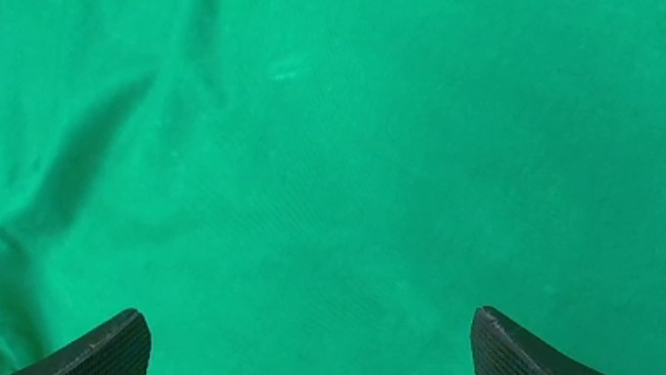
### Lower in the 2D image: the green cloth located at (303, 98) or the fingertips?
the fingertips

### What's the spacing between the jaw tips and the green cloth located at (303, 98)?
5.5 inches

